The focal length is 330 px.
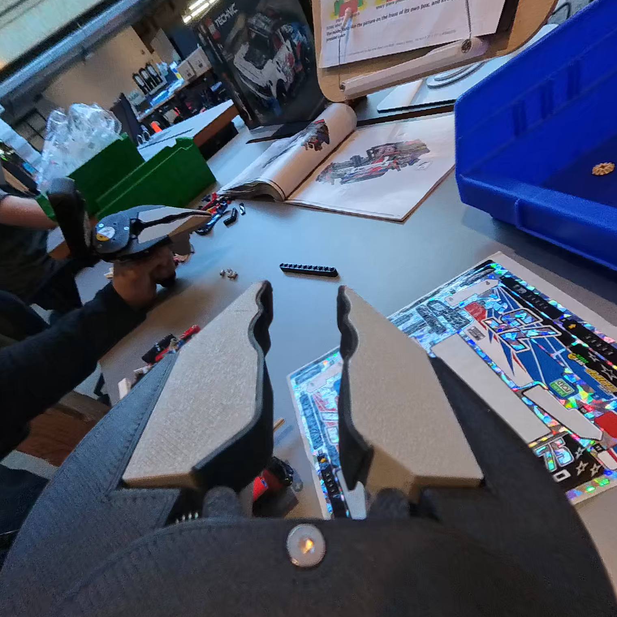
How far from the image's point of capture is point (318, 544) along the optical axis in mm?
50

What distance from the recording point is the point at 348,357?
11.1 centimetres

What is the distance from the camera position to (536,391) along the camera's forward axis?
18.7 centimetres

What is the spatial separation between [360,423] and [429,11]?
20.57 inches

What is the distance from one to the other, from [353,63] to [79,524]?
617mm

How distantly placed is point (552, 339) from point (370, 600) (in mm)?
213

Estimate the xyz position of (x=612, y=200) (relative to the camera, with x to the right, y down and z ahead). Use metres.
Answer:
(0.220, -0.077, 0.243)

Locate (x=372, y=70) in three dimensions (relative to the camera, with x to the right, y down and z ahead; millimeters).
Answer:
(92, -342, 488)

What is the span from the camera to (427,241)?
31.5cm

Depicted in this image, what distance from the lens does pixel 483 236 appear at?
11.20 inches

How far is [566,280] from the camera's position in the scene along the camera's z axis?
22.3 cm

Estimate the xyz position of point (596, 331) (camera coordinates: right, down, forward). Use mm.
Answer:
(168, 14, 193)

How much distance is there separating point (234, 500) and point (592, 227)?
0.225 m

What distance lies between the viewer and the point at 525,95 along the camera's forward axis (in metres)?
0.249

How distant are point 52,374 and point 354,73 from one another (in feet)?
2.069

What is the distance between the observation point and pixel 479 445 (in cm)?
6.9

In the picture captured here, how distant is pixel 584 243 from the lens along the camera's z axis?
19.4cm
